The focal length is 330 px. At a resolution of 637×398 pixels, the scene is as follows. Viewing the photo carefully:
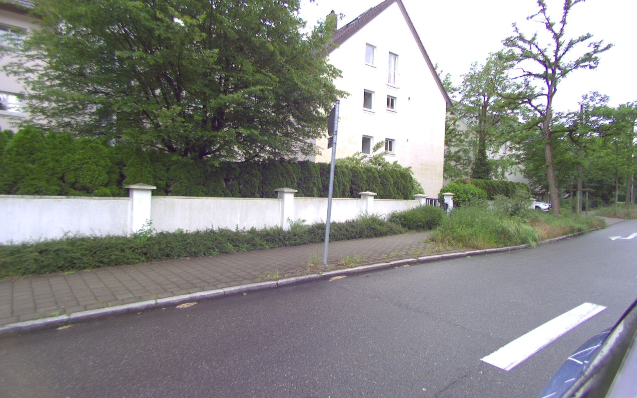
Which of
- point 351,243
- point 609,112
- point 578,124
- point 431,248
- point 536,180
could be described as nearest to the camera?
point 431,248

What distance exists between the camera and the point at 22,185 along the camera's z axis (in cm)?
604

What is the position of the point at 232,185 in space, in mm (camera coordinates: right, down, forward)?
(-2251, -251, 9035)

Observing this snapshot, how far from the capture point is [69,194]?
21.6 feet

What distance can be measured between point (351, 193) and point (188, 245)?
7.43 m

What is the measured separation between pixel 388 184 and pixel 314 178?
4020 mm

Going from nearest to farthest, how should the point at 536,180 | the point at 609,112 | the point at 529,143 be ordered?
the point at 609,112, the point at 529,143, the point at 536,180

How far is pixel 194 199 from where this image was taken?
790 centimetres

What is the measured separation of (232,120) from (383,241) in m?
5.72

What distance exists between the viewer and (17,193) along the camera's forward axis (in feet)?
19.9

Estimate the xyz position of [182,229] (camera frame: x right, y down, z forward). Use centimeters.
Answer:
(-307, 76, 770)

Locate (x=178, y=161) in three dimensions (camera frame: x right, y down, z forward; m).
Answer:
(-3.35, -0.80, 8.14)

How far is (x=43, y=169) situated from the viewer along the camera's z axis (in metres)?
6.23

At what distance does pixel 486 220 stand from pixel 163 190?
9.37 metres

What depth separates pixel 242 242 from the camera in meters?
8.06

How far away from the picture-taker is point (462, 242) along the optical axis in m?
9.28

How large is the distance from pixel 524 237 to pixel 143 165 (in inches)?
439

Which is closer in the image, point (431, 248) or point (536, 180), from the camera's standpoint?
point (431, 248)

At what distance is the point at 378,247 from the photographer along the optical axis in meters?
8.51

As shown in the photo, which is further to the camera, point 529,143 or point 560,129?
point 529,143

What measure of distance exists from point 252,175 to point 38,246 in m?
4.91

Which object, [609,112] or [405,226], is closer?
[405,226]

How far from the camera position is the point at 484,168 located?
1111 inches
